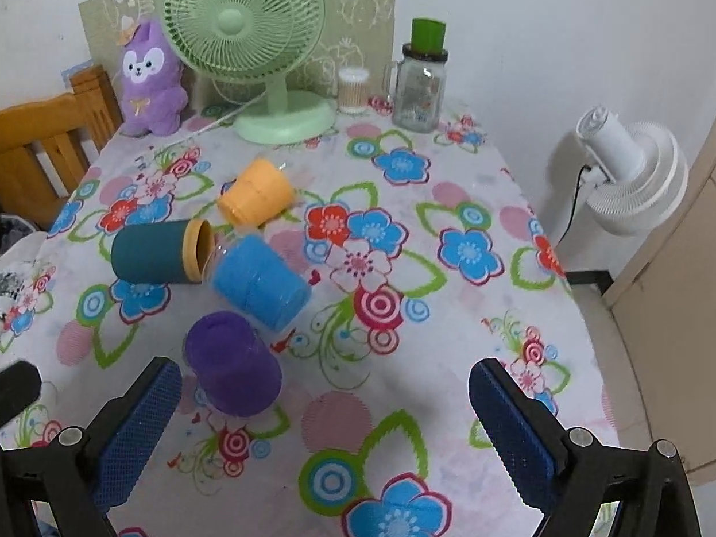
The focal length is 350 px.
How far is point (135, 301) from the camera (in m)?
0.354
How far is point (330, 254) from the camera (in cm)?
39.0
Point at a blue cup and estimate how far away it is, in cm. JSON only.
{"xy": [262, 283], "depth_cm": 30.0}
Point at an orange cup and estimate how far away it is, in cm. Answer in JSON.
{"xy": [257, 193], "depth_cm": 38.1}
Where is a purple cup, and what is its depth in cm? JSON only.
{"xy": [233, 363], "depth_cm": 22.8}
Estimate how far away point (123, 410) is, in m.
0.075
